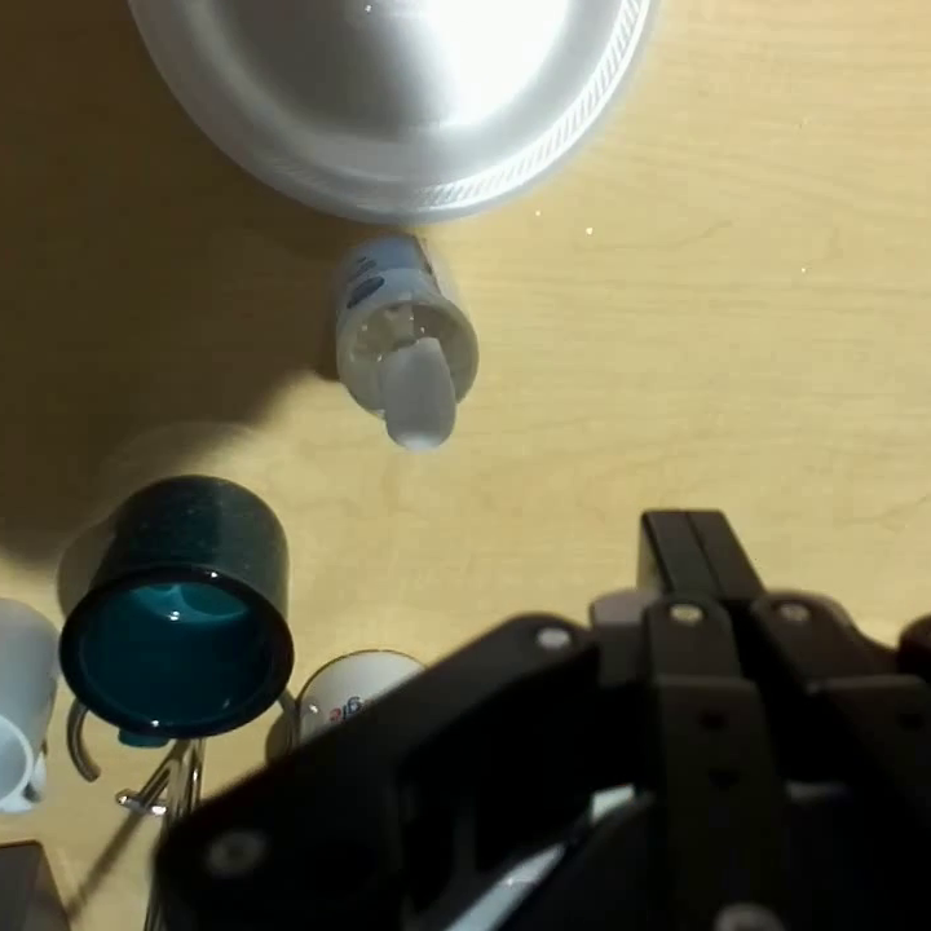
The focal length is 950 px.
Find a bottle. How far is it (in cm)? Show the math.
Location: (406, 340)
Edge pixels: (342, 378), (461, 311)
Size in pixels = sqrt((461 - 342)^2 + (378 - 311)^2) = 137 px
Actual size ≈ 5.6 cm
Depth = focal length * actual size / size in pixels = 950 * 5.6 / 137 = 38.8 cm
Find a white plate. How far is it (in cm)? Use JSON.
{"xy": [395, 105], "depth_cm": 42.5}
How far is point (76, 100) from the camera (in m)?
0.403
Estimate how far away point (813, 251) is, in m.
0.507
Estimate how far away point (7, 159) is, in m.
0.409
